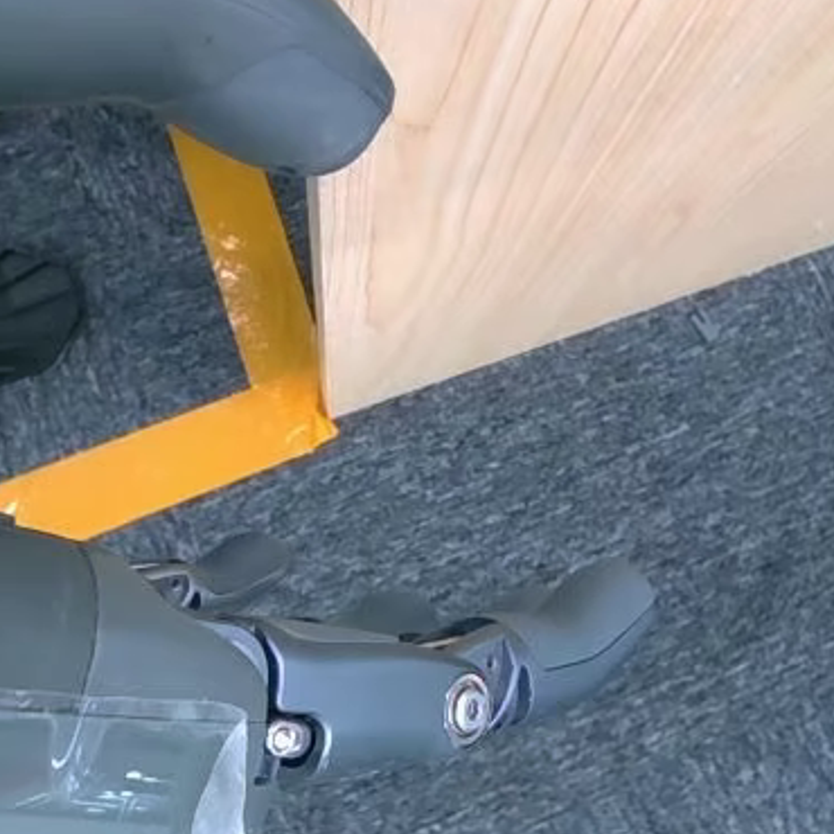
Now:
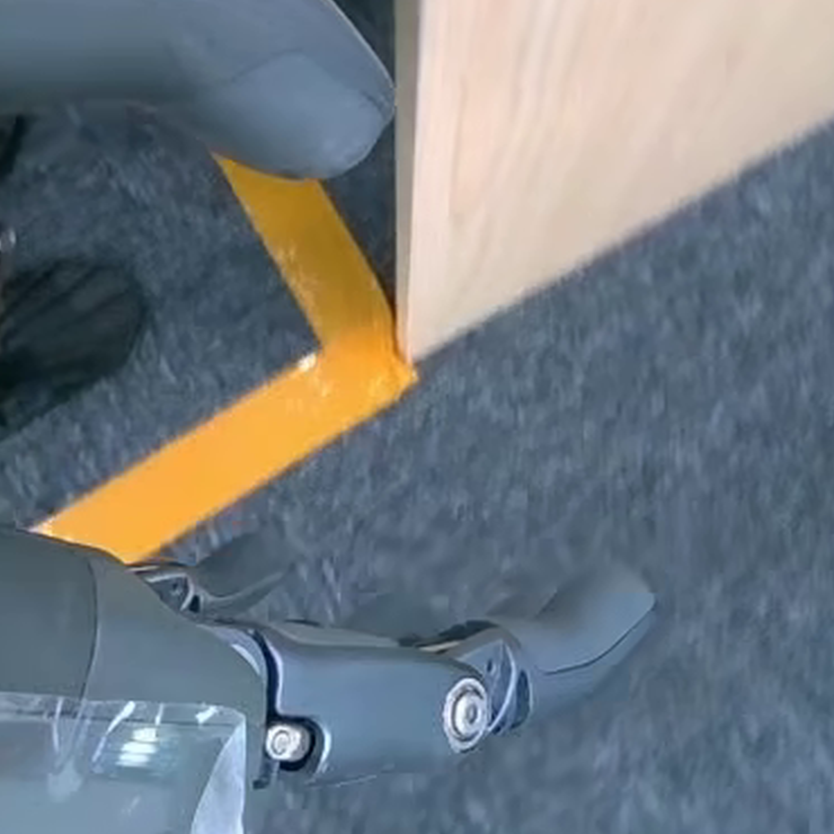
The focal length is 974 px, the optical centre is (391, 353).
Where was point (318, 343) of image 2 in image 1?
[246, 381]
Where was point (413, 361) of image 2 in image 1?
[334, 419]
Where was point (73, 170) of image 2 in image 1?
[41, 160]
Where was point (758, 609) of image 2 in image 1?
[619, 727]
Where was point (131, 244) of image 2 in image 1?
[82, 245]
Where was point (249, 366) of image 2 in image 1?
[174, 390]
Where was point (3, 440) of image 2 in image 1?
out of view
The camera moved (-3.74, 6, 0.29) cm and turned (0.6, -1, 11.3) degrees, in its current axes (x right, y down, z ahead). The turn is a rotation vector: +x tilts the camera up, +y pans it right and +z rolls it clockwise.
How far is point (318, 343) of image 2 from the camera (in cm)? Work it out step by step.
In image 1: (246, 381)
Lens distortion: small
Corrected for the turn = (246, 381) rotated by (-0.6, 1, -11.3) degrees = (272, 417)
Disparity in y = 417 - 343 = 74 px
Pixels from centre = 417 - 353 = 64 px
Depth = (focal length * move down - pixels from centre * move ahead) / disparity = (974 * 6 - 64 * 0.29) / 74 = (5844 - 18.56) / 74 = 5825.44 / 74 = 78.7 cm
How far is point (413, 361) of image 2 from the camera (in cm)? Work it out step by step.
In image 1: (334, 419)
Lens distortion: small
Corrected for the turn = (334, 419) rotated by (-0.6, 1, -11.3) degrees = (366, 437)
Disparity in y = 437 - 361 = 76 px
Pixels from centre = 437 - 353 = 84 px
Depth = (focal length * move down - pixels from centre * move ahead) / disparity = (974 * 6 - 84 * 0.29) / 76 = (5844 - 24.36) / 76 = 5819.64 / 76 = 76.6 cm
